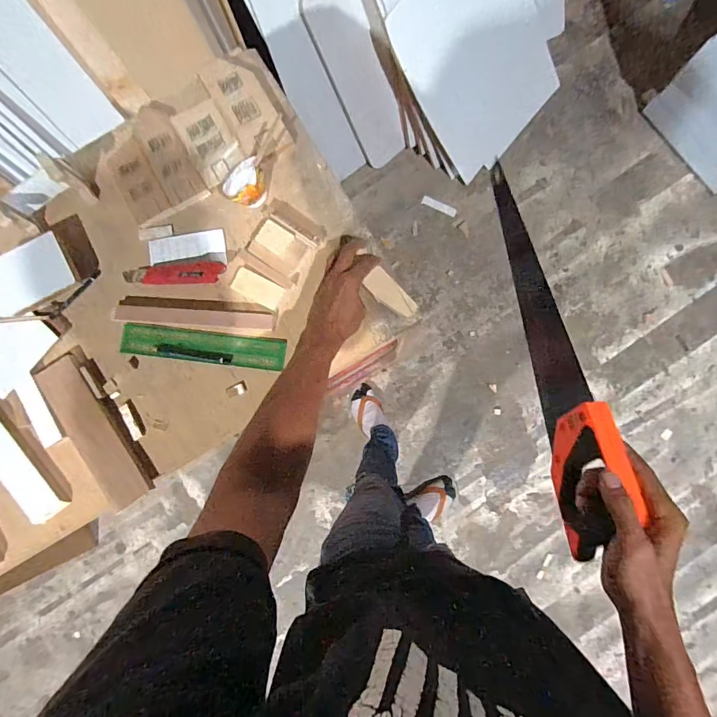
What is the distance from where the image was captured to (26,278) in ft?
2.030

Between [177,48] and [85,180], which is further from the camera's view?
[177,48]

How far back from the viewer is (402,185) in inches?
55.47

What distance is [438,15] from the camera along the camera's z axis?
43.43 inches

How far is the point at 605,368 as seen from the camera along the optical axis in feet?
4.385

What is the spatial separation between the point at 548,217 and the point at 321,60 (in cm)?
84.9

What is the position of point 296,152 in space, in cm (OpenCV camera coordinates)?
(-9.7, -32.4, 64.9)

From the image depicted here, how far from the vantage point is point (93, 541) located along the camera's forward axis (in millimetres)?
1379

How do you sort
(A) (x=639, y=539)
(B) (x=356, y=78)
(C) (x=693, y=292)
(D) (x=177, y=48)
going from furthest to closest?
(C) (x=693, y=292) > (B) (x=356, y=78) > (D) (x=177, y=48) > (A) (x=639, y=539)

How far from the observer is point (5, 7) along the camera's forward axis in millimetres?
896

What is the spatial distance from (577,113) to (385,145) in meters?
0.631

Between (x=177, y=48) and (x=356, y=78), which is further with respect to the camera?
(x=356, y=78)

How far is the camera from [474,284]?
136.5 cm

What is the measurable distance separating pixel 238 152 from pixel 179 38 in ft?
2.300

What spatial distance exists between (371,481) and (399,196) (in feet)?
3.183

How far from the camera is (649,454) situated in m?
1.316

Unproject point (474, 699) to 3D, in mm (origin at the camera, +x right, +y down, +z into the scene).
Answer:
(72, 211, 254)

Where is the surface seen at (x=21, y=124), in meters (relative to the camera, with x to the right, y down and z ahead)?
(-0.821, -0.570, 1.003)

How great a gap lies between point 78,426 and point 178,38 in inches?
39.79

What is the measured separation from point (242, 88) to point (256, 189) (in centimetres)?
17.2

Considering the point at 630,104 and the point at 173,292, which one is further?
the point at 630,104

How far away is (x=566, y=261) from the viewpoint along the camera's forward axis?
4.498 feet

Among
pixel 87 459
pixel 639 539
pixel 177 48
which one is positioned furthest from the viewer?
pixel 177 48
